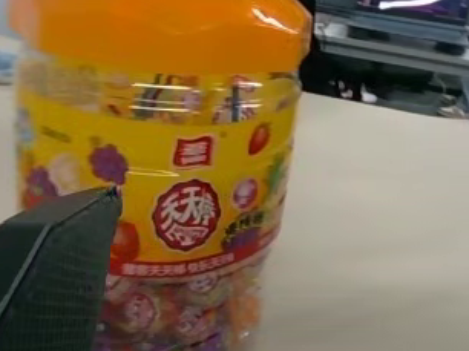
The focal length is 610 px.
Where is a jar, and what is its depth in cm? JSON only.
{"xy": [158, 155], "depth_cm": 25.6}
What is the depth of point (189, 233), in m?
0.273
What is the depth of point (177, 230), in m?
0.271
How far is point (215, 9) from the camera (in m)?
0.243
